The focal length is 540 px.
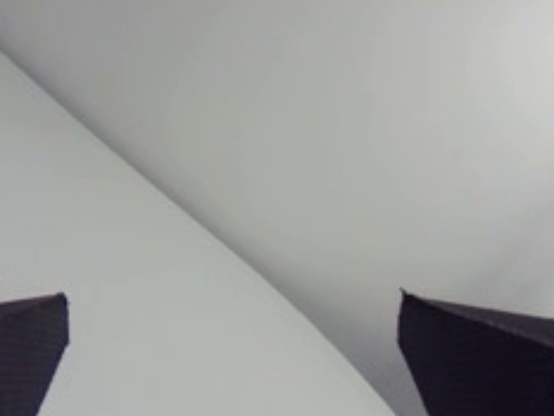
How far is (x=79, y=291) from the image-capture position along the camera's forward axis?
42.5 cm

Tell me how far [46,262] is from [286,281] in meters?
0.49

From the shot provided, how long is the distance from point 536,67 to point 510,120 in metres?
0.10

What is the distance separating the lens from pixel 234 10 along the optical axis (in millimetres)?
721

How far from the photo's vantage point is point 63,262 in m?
0.44

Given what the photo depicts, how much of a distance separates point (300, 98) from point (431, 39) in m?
0.21

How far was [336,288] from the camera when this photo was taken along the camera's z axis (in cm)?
86.7

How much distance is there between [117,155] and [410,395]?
26.31 inches

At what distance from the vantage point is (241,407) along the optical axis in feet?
1.54

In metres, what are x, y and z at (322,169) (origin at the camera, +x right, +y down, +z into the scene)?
(0.067, -0.056, 0.803)

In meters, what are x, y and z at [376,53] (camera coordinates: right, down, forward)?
(0.146, -0.221, 0.751)

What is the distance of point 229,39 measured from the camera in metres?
0.73

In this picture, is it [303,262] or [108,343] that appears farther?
[303,262]

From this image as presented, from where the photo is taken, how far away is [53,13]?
70.7 centimetres

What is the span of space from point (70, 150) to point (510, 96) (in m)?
0.65

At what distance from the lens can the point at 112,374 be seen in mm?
374

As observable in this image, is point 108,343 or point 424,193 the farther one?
point 424,193

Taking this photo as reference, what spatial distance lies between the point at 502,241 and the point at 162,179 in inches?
22.14

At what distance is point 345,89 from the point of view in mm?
766

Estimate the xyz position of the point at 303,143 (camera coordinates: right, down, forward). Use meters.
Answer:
(0.039, -0.093, 0.788)

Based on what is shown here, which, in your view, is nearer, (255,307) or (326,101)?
(255,307)

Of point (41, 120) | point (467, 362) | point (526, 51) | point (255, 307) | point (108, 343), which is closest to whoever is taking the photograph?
point (467, 362)

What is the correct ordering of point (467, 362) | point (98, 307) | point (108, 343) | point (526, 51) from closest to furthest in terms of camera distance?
point (467, 362), point (108, 343), point (98, 307), point (526, 51)
